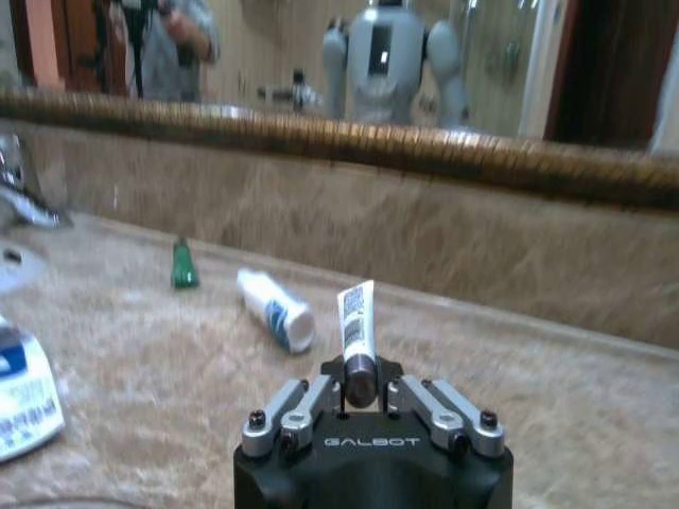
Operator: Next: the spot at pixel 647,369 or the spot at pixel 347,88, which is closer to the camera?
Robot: spot at pixel 647,369
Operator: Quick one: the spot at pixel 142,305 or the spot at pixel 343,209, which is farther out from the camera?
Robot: spot at pixel 343,209
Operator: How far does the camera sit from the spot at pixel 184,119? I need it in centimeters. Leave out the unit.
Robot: 56.8
